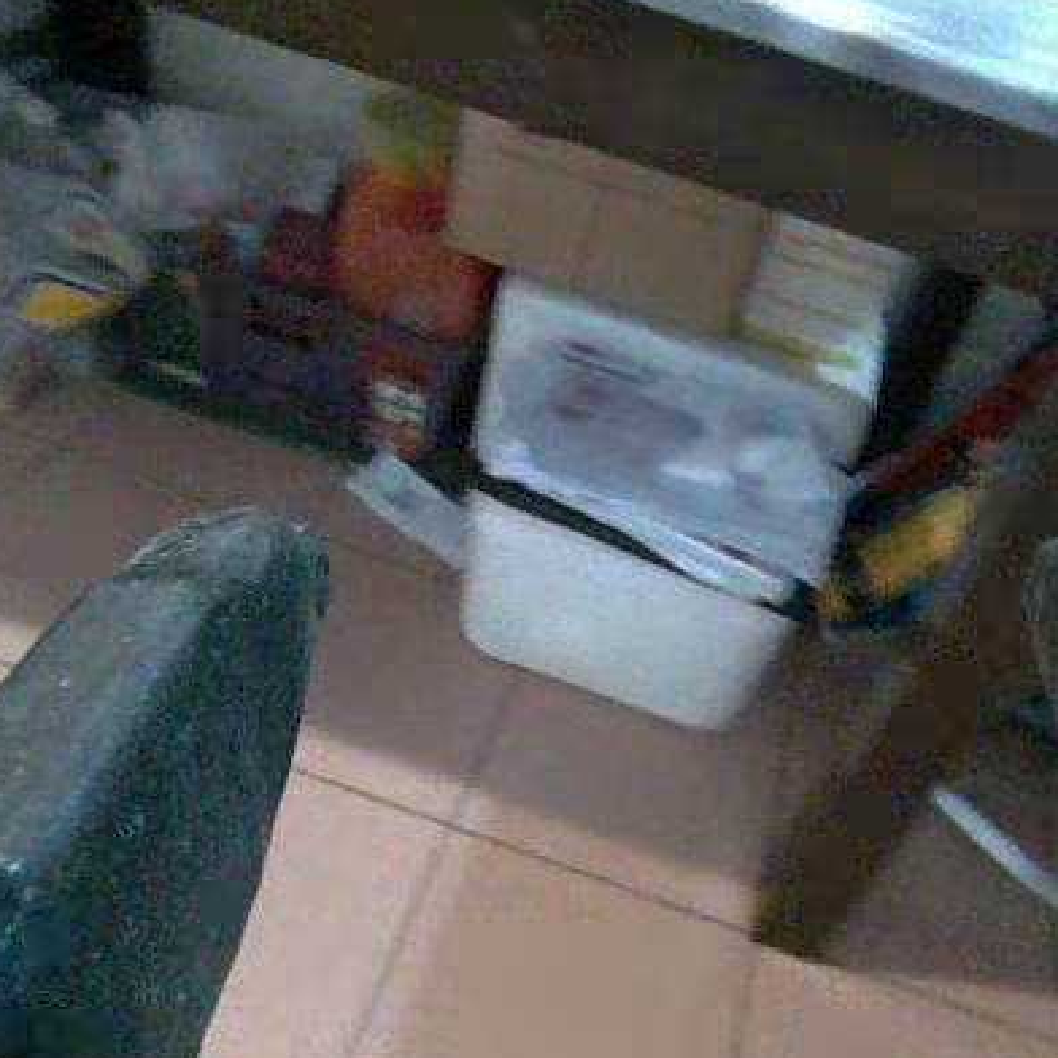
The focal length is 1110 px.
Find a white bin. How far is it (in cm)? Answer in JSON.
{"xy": [562, 603], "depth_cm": 100.7}
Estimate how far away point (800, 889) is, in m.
0.874
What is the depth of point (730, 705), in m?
1.049
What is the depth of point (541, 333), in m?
1.087
